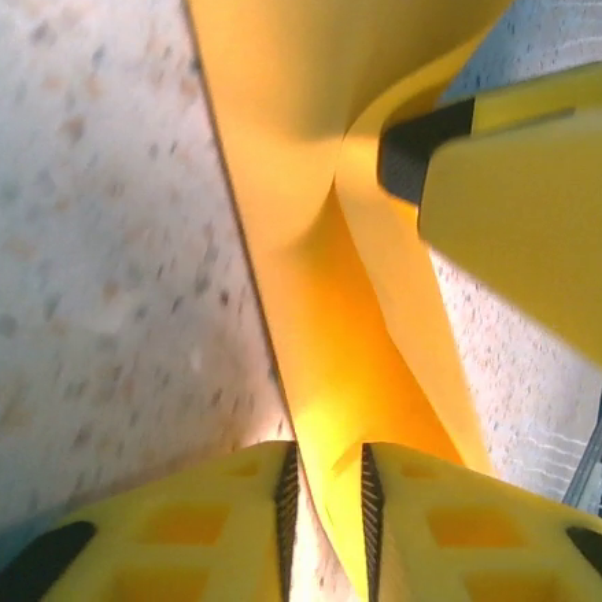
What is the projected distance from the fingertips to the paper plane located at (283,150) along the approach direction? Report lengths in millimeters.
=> Approx. 22 millimeters.
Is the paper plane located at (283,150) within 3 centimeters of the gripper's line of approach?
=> No.
